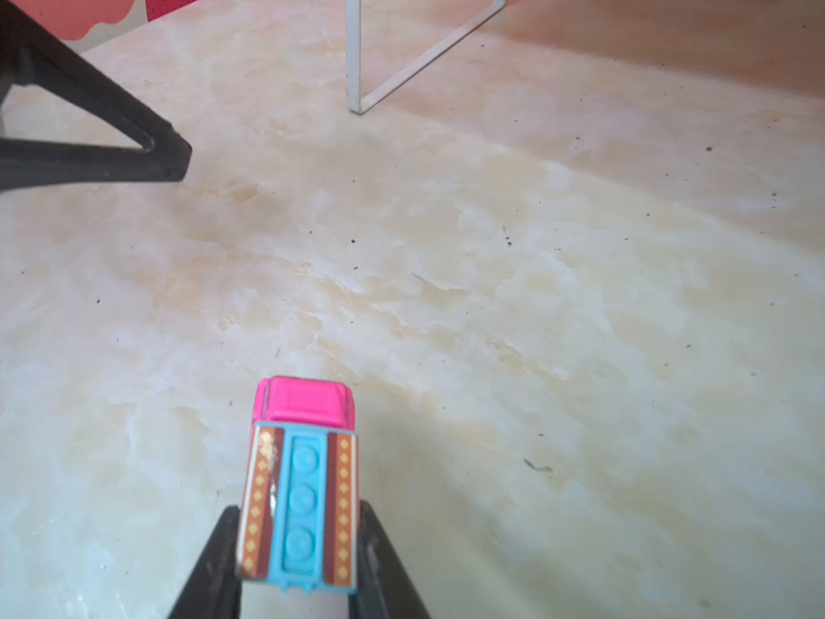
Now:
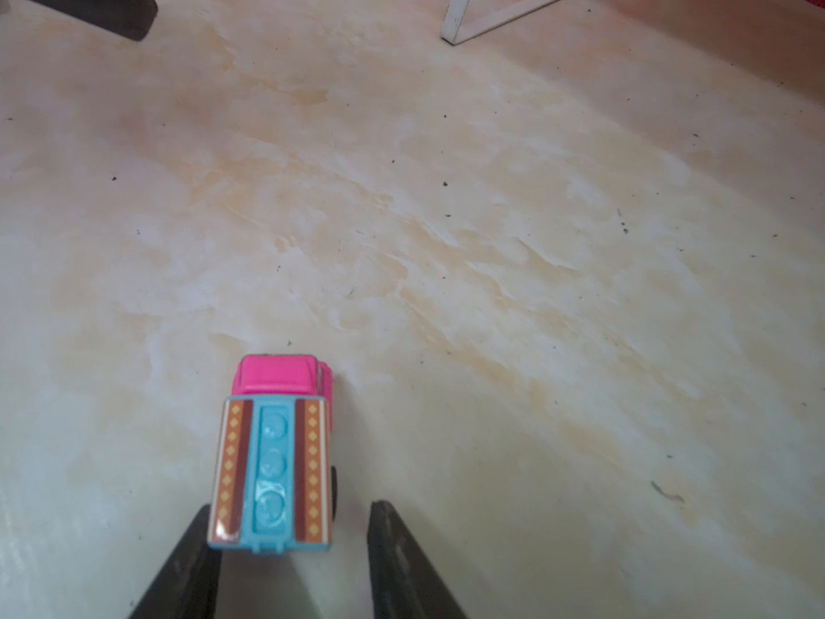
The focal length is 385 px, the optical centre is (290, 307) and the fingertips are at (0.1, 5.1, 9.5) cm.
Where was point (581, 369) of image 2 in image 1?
[466, 375]
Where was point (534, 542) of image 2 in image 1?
[424, 527]
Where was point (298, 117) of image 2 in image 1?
[234, 214]
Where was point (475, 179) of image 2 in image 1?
[378, 230]
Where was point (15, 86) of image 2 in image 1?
[25, 245]
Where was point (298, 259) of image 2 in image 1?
[236, 333]
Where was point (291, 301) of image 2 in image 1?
[232, 368]
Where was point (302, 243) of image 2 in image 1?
[239, 319]
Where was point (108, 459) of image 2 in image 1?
[103, 519]
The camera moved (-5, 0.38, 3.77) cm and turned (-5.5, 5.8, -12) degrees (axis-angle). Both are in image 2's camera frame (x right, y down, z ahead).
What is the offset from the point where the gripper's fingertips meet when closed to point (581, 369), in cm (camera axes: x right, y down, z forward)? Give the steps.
Match in image 1: (466, 375)
Lens distortion: small
Without the rotation = (466, 375) rotated by (5.5, -5.8, 12) degrees = (406, 365)
Shift in x = 406 - 581 = -175 px
Pixels from centre = 406 - 290 = 116 px
Depth = (focal length * move right - pixels from centre * move ahead) / shift = (385 * (-5) - 116 * 3.77) / (-175) = (-1925 - 437.32) / (-175) = -2362.32 / (-175) = 13.5 cm
Right of the camera ~ 10.2 cm
Down from the camera ~ 2.0 cm
From the fingertips = (right, down, depth) - fingertips = (10.2, 2.0, 13.5) - (0.1, 5.1, 9.5) = (10.1, -3.1, 4.0) cm
Between the fingers? no
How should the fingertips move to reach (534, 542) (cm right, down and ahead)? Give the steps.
Match in image 1: (424, 527)
Lens distortion: small
Without the rotation = (424, 527) rotated by (5.5, -5.8, 12) degrees = (336, 493)
Shift in x = 336 - 534 = -198 px
Pixels from centre = 336 - 290 = 46 px
Depth = (focal length * move right - pixels from centre * move ahead) / shift = (385 * (-5) - 46 * 3.77) / (-198) = (-1925 - 173.42) / (-198) = -2098.42 / (-198) = 10.6 cm
Right of the camera ~ 6.7 cm
Down from the camera ~ 6.1 cm
From the fingertips = (right, down, depth) - fingertips = (6.7, 6.1, 10.6) - (0.1, 5.1, 9.5) = (6.6, 1.0, 1.1) cm
Between the fingers? no
